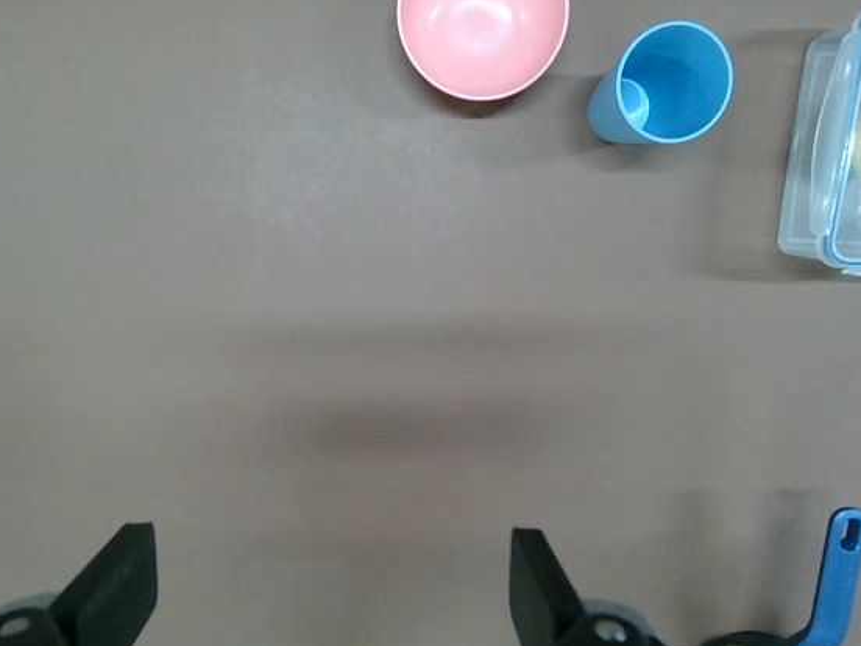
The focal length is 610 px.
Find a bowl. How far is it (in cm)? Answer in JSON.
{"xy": [484, 7], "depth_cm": 50.3}
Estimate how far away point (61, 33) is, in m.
0.523
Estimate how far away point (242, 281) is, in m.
0.554
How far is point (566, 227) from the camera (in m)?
0.543
